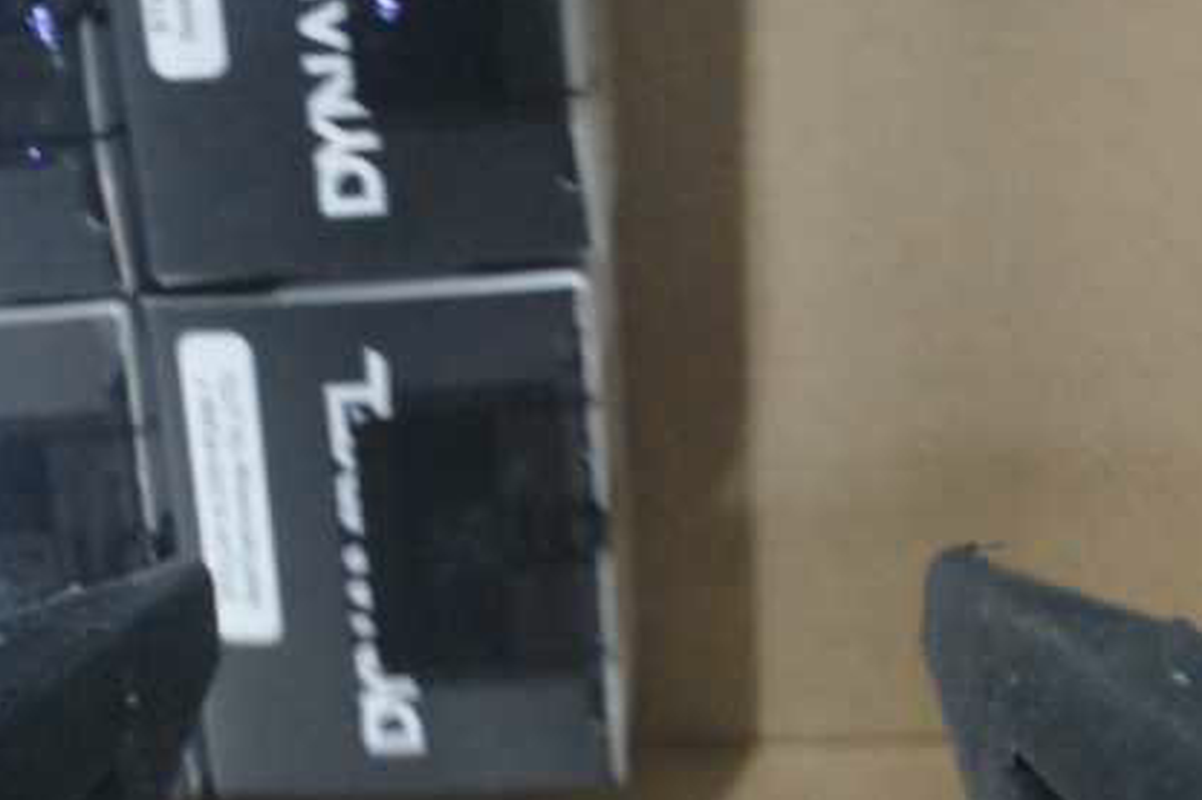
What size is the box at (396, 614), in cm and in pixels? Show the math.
Physical size ≈ 5.9 cm
Edge pixels: (375, 291), (408, 795)
Size in the image = √((408 - 375)² + (795 - 291)²) = 505 px
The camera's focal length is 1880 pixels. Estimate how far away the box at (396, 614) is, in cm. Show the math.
Depth = focal length · physical size / size in the image = 1880 · 5.9 / 505 = 22.0 cm
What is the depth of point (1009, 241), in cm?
24.2
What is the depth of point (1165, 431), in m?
0.25
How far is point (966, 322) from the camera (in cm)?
24.6
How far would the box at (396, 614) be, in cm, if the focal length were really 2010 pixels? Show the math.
Depth = focal length · physical size / size in the image = 2010 · 5.9 / 505 = 23.5 cm
